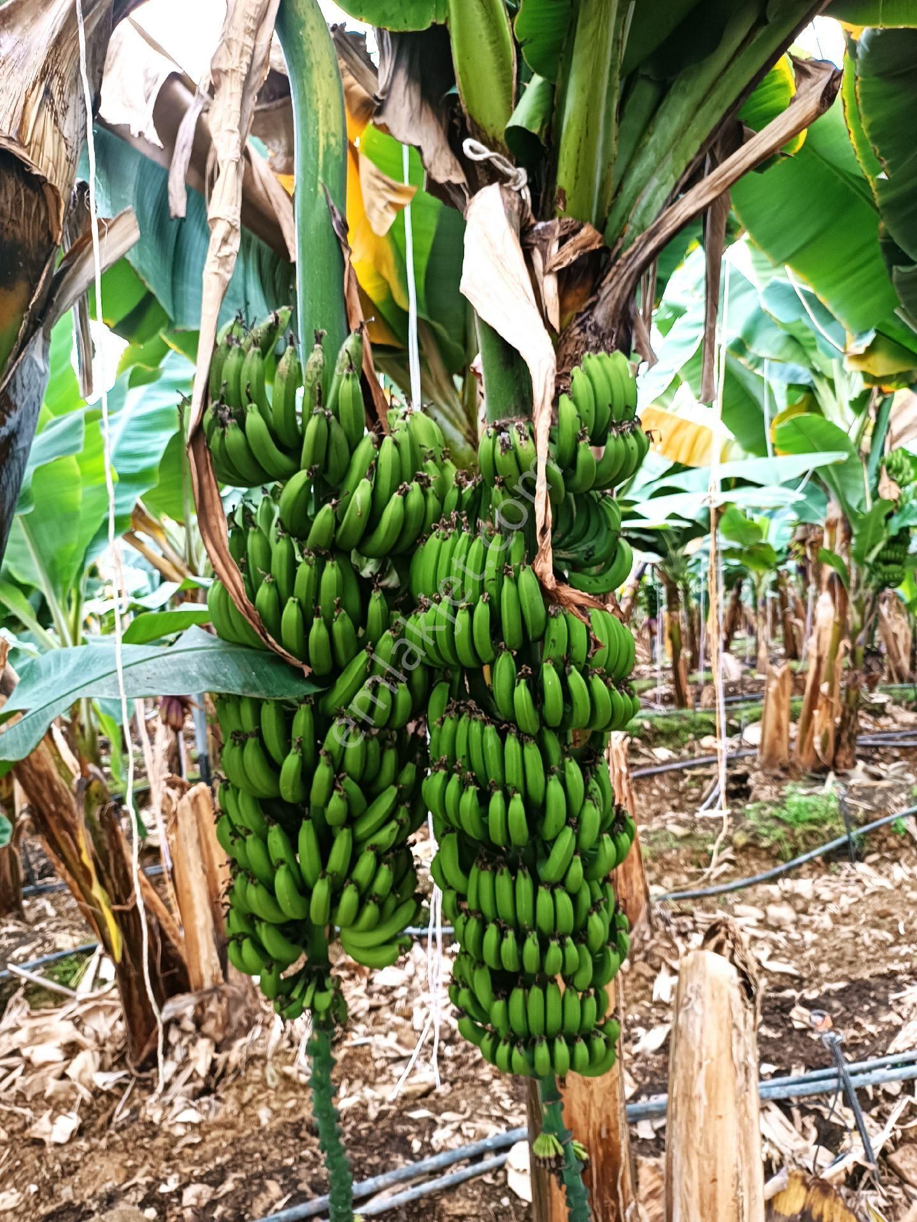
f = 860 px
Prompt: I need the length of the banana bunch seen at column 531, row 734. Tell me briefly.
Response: 99.9 centimeters or so.

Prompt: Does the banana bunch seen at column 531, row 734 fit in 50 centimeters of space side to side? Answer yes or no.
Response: Yes

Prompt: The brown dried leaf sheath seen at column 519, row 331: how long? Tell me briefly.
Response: Roughly 59.2 centimeters.

